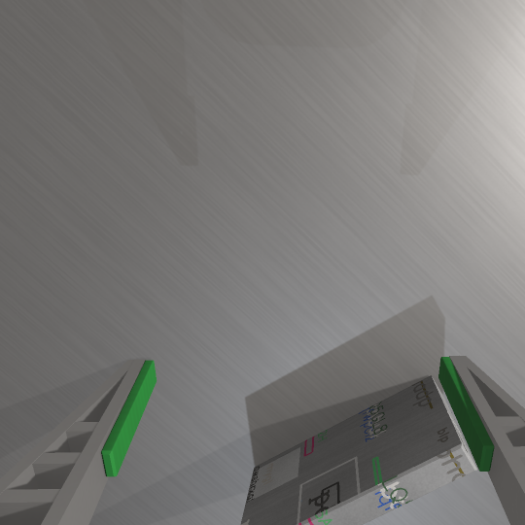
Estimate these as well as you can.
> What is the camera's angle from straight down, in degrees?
15
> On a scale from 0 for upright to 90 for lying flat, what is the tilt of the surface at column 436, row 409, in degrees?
0
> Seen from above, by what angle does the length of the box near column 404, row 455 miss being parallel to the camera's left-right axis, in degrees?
32
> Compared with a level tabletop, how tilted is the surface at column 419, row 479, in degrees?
0
